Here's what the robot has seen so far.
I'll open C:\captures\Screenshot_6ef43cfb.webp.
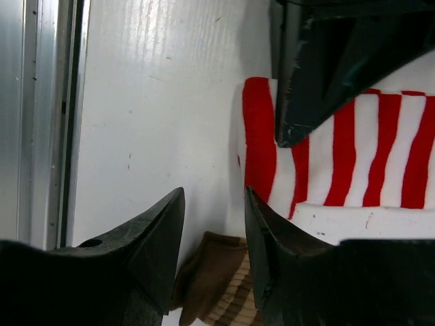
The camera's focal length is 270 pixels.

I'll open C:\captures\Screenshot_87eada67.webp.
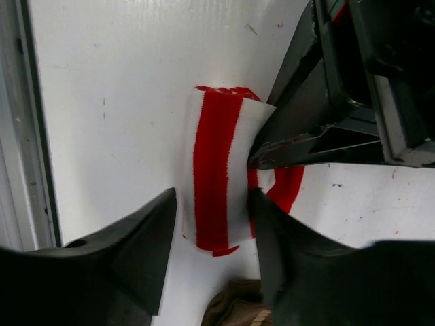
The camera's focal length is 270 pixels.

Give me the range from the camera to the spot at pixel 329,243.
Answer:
7.3 cm
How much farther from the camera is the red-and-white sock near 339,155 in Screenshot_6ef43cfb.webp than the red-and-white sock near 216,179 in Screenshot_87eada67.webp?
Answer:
4.6 cm
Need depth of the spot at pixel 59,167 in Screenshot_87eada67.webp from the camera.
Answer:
16.4 cm
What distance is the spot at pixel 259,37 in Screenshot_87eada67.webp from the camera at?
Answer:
13.7 cm
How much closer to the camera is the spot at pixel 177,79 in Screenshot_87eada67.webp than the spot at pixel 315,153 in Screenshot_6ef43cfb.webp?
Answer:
3.2 cm
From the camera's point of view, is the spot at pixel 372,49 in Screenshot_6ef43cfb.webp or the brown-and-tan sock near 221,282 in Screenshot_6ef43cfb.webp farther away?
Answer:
The brown-and-tan sock near 221,282 in Screenshot_6ef43cfb.webp
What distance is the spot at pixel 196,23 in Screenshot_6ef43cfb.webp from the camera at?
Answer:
16.5 cm
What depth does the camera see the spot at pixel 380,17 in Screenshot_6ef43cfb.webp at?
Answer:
11.7 cm
